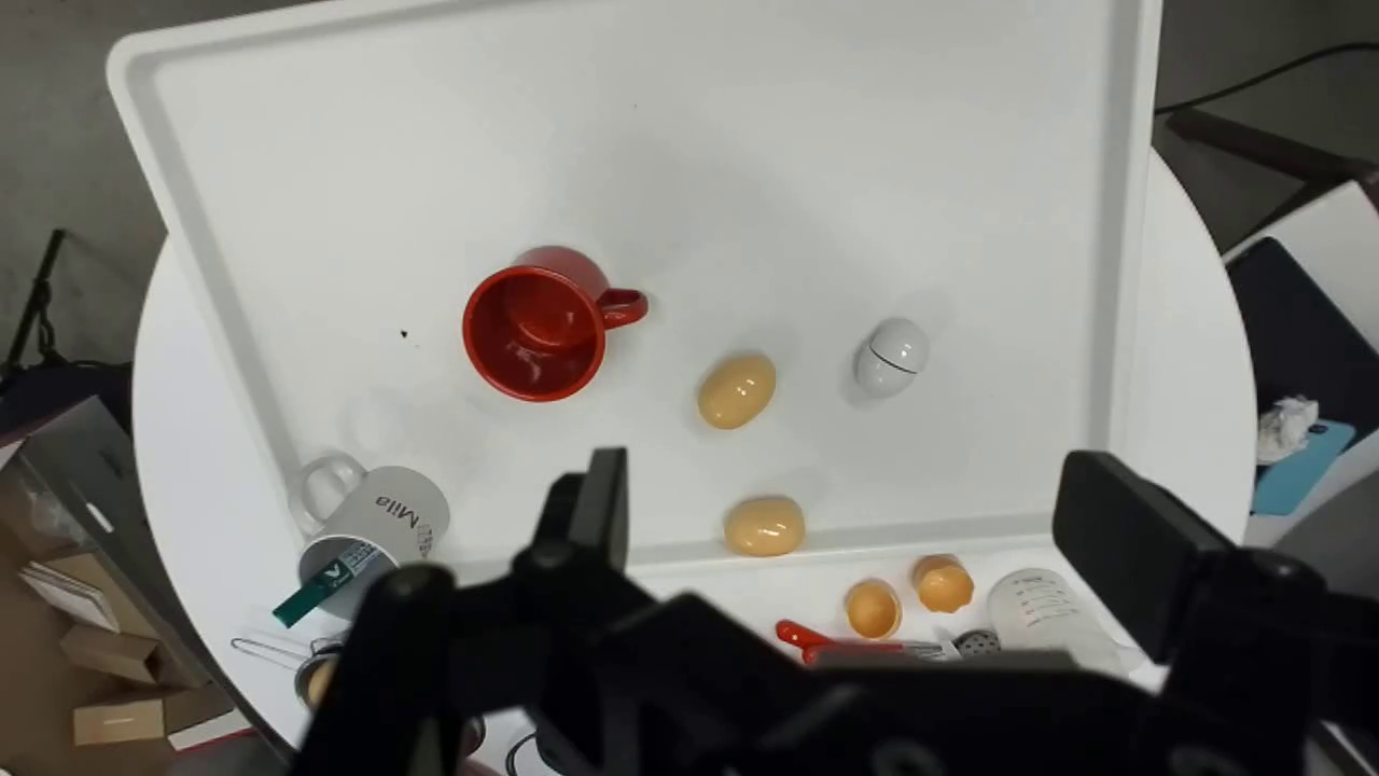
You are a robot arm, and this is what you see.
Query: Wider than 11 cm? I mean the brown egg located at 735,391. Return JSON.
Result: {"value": false}
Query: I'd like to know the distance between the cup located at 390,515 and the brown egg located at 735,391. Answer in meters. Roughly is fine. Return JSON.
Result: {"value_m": 0.28}
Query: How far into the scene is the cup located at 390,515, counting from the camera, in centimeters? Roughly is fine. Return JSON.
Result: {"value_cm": 60}
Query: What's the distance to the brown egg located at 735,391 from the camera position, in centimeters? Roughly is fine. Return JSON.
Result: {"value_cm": 56}
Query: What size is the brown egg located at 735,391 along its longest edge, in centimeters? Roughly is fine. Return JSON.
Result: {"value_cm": 6}
